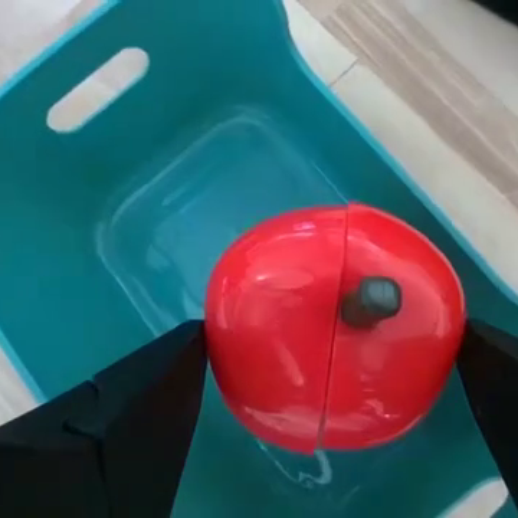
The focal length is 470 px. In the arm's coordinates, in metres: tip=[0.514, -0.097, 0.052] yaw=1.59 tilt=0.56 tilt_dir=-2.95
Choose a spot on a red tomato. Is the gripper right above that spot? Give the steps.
Red tomato: at (334, 346)
Going straight down, the gripper lands at: (337, 344)
Gap right in the picture ≈ -0.001 m
Gap up in the picture ≈ -0.001 m
Picture right, in the arm's axes = (cos(yaw), sin(yaw)) = (cos(1.59), sin(1.59)) = (-0.019, 1.000)
Picture up, in the arm's axes = (-sin(yaw), cos(yaw)) = (-1.000, -0.019)
Move = gap right × picture right + gap up × picture up = -0.001 × (-0.019, 1.000) + (-0.001) × (-1.000, -0.019) = (0.001, -0.001) m
Goal = tip + move = (0.514, -0.097) + (0.001, -0.001) = (0.515, -0.098) m
Length of the move = √(0.001² + (-0.001)²) = 0.001 m
Lined up (within 0.02 m)? 0.001 < 0.02, so yes
